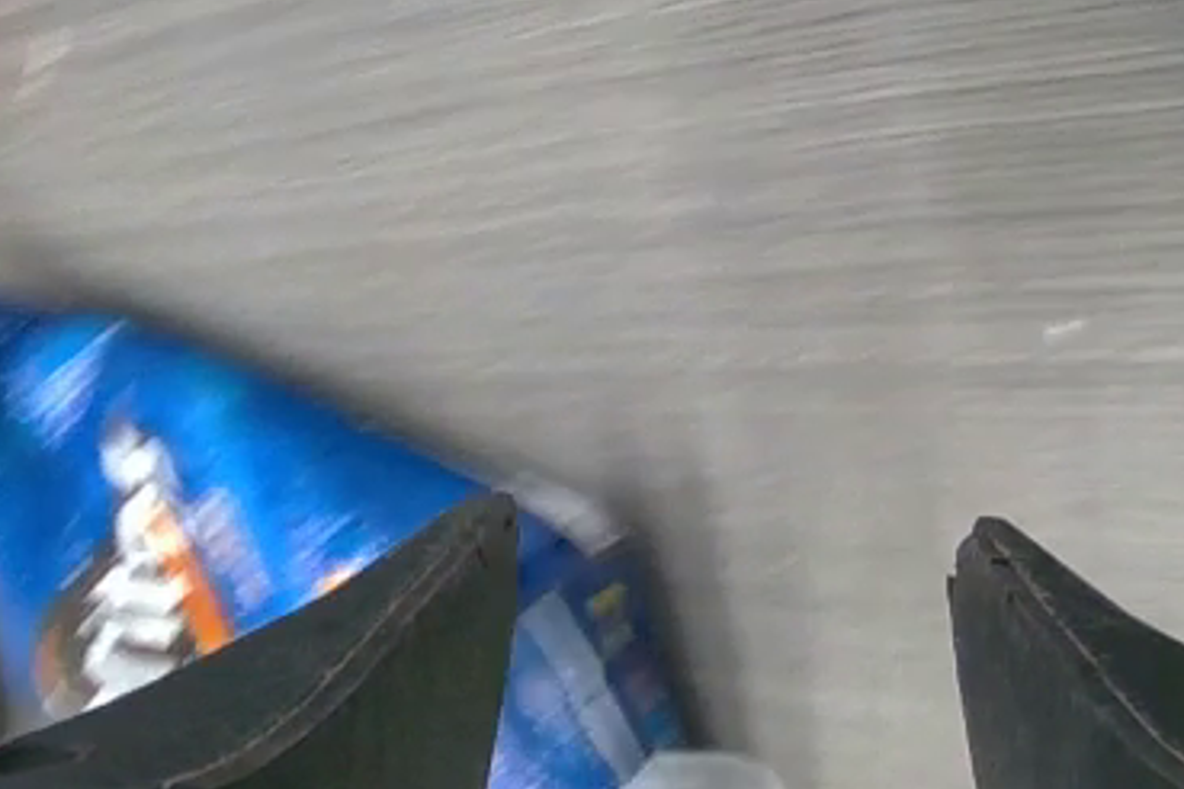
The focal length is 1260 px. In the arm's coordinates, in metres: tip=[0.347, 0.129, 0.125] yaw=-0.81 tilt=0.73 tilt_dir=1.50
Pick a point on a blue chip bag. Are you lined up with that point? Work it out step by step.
Blue chip bag: pixel (152, 498)
Where the gripper would land if lowered straight down: (1041, 305)
Error right in the picture ≈ -0.257 m
Error up in the picture ≈ -0.095 m
Picture right, in the arm's axes = (cos(yaw), sin(yaw)) = (cos(-0.81), sin(-0.81)) = (0.689, -0.724)
Picture up, in the arm's axes = (-sin(yaw), cos(yaw)) = (0.724, 0.689)
Move = error right · picture right + error up · picture up = -0.257 · (0.689, -0.724) + (-0.095) · (0.724, 0.689) = (-0.246, 0.121) m
New position = tip + move = (0.347, 0.129) + (-0.246, 0.121) = (0.101, 0.250) m
Distance to move = √((-0.246)² + 0.121²) = 0.274 m
Lined up (within 0.02 m)? 0.274 ≥ 0.02, so no
